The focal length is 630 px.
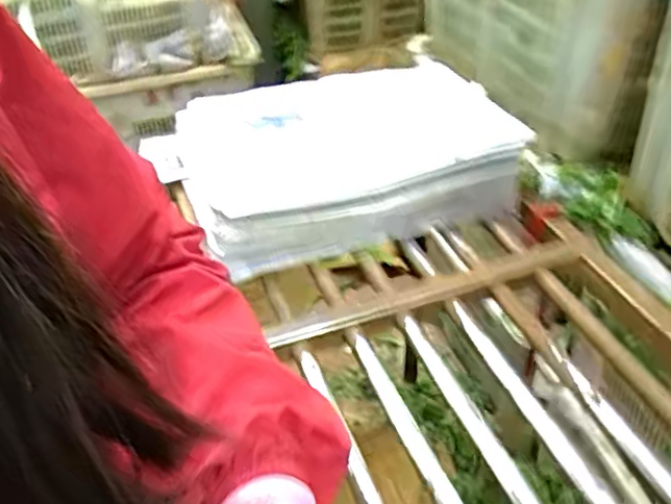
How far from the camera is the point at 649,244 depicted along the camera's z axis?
2.882 ft

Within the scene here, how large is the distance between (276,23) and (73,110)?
204.8cm

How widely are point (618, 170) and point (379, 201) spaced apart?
1.354ft

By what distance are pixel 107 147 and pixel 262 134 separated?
1.861 feet

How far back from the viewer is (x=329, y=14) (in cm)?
192.0

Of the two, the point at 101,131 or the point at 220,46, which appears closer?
the point at 101,131

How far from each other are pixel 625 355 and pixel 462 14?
0.740m

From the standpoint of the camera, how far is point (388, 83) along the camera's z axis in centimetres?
87.1

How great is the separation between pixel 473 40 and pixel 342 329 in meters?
0.701

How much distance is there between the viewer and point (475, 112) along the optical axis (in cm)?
87.2

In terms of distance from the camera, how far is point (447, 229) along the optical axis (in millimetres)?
806

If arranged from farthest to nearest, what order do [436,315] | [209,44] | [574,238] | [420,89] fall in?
[209,44] → [420,89] → [574,238] → [436,315]

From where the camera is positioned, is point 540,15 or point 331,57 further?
point 331,57

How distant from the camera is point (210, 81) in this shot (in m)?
1.393

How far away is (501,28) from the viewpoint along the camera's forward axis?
1017mm

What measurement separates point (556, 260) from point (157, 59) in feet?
3.463

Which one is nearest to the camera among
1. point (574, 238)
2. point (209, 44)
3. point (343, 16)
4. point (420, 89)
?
point (574, 238)

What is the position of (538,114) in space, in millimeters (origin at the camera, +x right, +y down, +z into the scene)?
(330, -225, 1030)

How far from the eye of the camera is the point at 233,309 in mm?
392

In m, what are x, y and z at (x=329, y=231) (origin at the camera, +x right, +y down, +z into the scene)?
(-0.007, -0.024, 0.747)

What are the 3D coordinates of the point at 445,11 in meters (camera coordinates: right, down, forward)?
(0.209, -0.457, 1.204)

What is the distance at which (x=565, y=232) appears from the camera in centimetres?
77.6

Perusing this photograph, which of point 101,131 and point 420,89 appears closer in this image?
point 101,131
